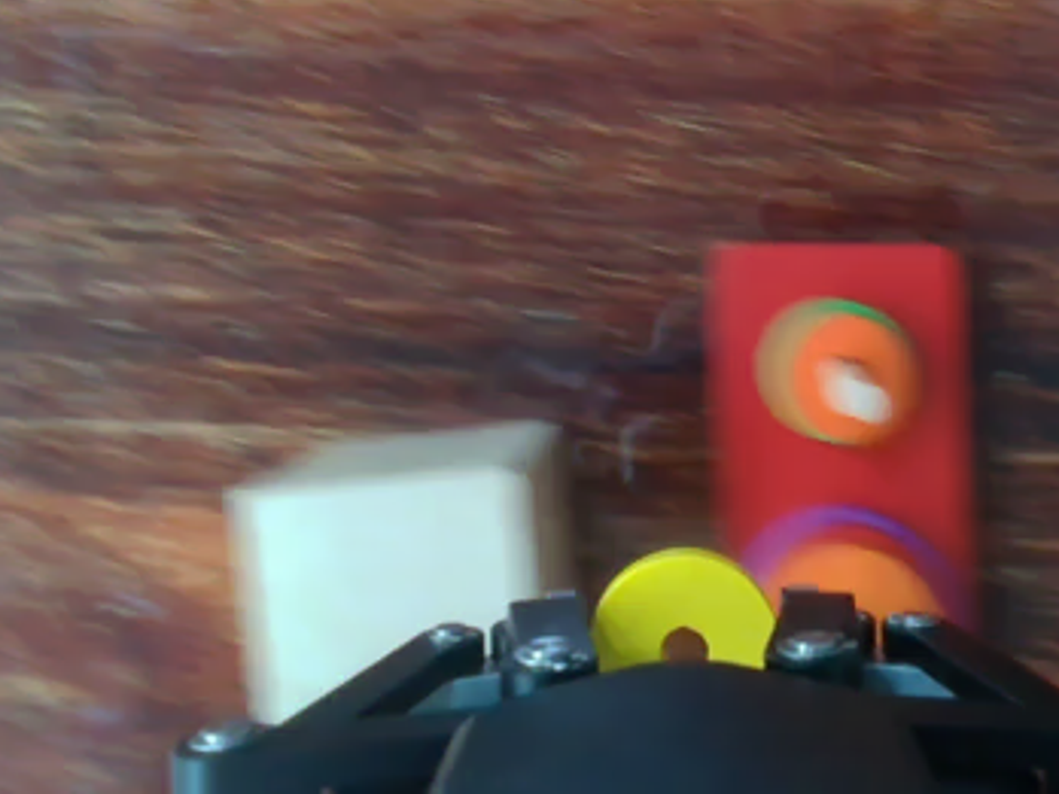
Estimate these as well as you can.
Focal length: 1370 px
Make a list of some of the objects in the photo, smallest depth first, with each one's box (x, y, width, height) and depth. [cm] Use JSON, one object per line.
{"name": "white box", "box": [228, 420, 344, 304], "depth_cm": 29.3}
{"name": "orange ring", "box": [764, 532, 179, 89], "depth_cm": 31.4}
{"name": "orange ring", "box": [788, 310, 131, 137], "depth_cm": 32.3}
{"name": "red rectangular block", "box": [706, 243, 271, 381], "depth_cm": 33.7}

